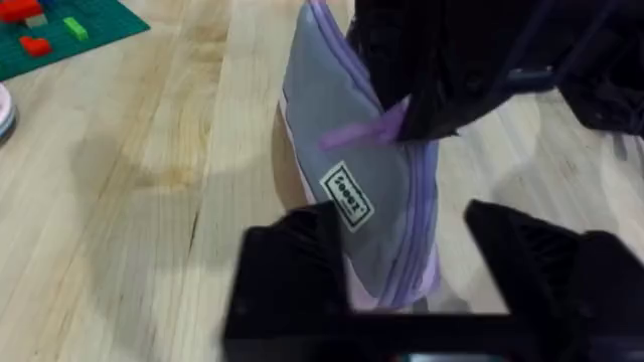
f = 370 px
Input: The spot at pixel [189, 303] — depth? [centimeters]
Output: About 22.1 centimeters.
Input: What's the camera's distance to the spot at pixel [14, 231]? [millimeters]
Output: About 229 millimeters.
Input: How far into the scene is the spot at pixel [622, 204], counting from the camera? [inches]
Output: About 13.2 inches.
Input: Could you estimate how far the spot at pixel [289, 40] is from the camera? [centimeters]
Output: About 39.7 centimeters.
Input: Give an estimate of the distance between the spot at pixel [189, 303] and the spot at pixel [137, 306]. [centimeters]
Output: About 2.9 centimeters.
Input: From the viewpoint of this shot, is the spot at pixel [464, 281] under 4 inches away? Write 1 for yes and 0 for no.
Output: 0
